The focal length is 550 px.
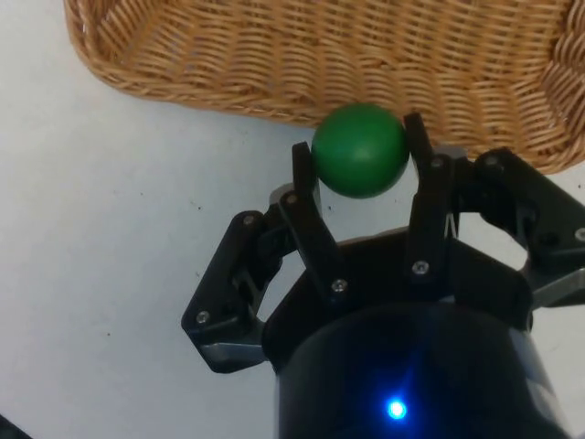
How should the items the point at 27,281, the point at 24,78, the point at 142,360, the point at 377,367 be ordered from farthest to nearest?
1. the point at 142,360
2. the point at 27,281
3. the point at 24,78
4. the point at 377,367

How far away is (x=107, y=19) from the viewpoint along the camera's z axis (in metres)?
0.289

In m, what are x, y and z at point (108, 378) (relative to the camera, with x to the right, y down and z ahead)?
(-0.177, 0.142, 0.533)

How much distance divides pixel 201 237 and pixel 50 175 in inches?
4.54

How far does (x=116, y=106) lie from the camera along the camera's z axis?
36.7 centimetres

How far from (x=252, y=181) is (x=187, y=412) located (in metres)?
0.286

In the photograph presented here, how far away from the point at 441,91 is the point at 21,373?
458mm

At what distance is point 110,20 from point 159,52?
29 mm

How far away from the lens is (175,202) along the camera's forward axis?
41.0 cm

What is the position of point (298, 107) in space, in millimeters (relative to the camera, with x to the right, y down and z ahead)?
(2, -65, 298)

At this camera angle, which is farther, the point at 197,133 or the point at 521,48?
the point at 197,133

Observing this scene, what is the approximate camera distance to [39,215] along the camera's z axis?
42.2cm

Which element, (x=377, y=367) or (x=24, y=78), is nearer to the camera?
(x=377, y=367)

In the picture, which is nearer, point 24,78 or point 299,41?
point 299,41

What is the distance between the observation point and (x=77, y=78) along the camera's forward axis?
35.6 cm

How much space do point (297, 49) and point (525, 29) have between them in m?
0.130

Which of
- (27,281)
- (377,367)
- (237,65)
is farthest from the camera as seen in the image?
(27,281)

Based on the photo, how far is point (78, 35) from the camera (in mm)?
281

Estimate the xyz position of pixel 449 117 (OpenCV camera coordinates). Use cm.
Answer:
(8.9, -6.4, 32.0)

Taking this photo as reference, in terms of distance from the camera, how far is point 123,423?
57.8cm

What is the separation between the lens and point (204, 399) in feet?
1.803

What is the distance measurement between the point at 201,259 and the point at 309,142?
135mm

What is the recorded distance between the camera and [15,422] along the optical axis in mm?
579
